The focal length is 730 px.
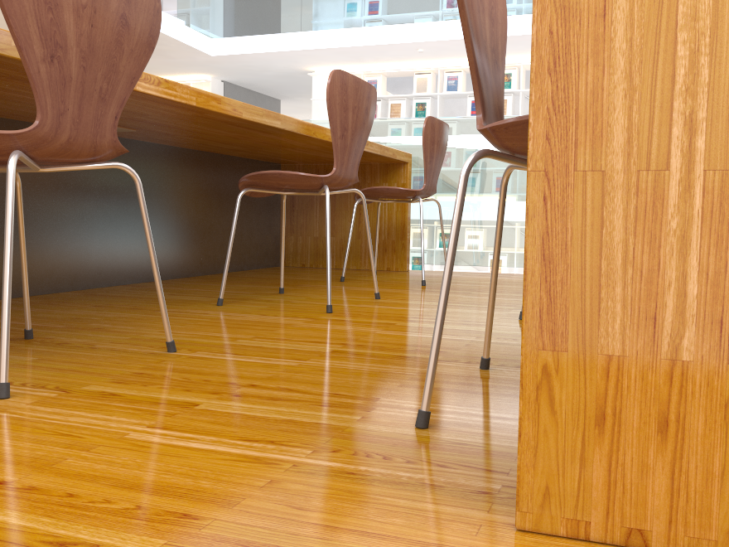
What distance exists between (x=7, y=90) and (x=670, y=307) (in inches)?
65.7

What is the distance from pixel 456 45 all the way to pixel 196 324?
7.62m

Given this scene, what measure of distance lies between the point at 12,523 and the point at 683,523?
1.86 ft

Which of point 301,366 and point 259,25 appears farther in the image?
point 259,25

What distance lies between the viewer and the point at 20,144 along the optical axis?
45.7 inches

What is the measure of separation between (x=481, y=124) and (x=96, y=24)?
2.22 feet

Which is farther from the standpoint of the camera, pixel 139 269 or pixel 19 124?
pixel 139 269

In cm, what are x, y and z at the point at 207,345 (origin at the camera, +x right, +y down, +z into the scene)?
(-33, 15, 154)

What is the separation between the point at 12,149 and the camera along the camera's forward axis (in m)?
1.17

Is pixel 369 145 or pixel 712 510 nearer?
pixel 712 510

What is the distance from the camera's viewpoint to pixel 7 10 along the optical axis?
108cm

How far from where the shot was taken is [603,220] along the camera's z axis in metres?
0.60

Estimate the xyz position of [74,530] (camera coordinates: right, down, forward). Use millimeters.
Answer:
(-248, 219, 629)

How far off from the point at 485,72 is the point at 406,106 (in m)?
9.11

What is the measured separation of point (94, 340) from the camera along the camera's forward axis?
1578 mm

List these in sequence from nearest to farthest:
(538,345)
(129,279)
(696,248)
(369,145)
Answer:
1. (696,248)
2. (538,345)
3. (129,279)
4. (369,145)

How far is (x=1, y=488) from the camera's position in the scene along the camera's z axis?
0.72 meters

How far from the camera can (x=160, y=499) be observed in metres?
0.70

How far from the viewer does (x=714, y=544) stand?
0.58 metres

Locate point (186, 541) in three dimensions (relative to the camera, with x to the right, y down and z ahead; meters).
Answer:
(-0.15, 0.22, 0.61)

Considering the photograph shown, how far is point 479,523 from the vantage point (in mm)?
654

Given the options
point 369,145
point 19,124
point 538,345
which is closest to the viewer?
point 538,345

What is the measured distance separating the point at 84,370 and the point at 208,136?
1.56 meters
